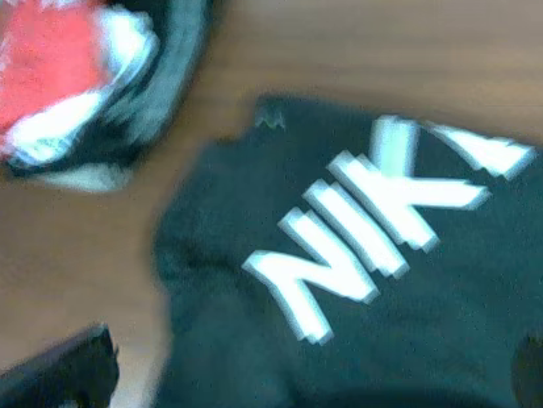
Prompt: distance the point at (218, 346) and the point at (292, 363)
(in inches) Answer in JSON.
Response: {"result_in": 2.8}

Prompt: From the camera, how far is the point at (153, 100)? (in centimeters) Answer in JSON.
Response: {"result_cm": 48.0}

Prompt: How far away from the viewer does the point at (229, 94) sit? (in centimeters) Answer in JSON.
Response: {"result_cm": 48.4}

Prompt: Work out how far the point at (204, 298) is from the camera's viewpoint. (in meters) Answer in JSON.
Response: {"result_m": 0.398}

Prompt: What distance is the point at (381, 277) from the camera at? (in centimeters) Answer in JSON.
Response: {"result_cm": 32.2}

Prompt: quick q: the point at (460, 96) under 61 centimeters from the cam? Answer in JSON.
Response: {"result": true}

